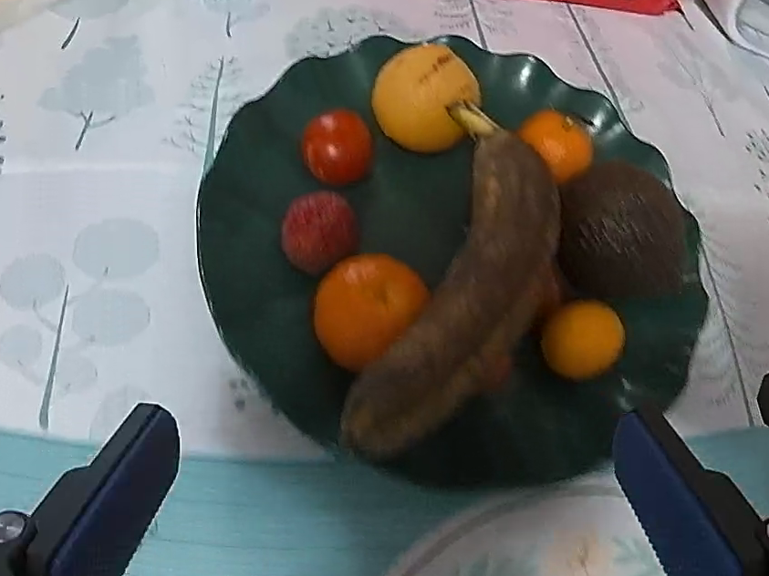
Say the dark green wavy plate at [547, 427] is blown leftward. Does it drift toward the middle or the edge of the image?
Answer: the middle
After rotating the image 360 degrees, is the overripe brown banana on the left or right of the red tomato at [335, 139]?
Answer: right
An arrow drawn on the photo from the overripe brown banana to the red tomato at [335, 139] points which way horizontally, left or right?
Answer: left
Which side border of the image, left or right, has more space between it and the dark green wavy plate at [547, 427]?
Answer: left
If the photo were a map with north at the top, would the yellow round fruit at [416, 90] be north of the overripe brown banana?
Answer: yes
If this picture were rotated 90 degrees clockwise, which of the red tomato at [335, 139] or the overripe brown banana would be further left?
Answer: the overripe brown banana
